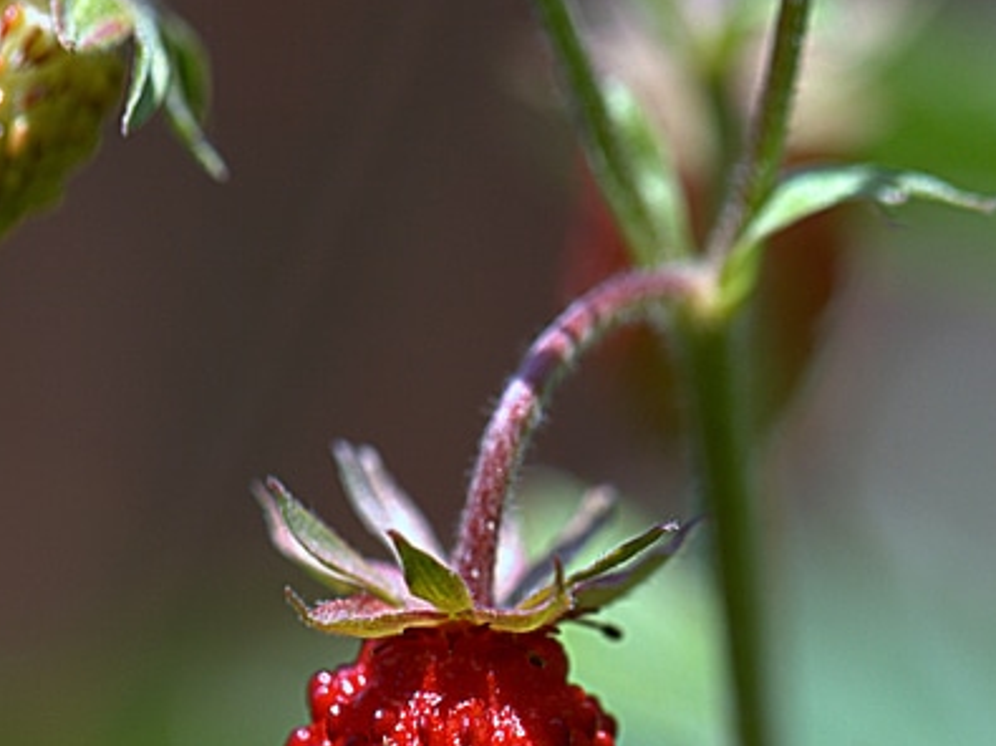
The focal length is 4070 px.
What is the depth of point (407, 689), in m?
0.12
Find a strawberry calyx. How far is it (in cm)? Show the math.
Pixel: (440, 578)
Endpoints: (278, 548), (651, 573)
Apparent size = √((651 - 278)² + (573 - 548)²) = 374 px
Actual size ≈ 1.1 cm
Depth = focal length · actual size / apparent size = 4070 · 1.1 / 374 = 12.0 cm
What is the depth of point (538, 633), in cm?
11.8
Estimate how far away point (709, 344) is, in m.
0.12
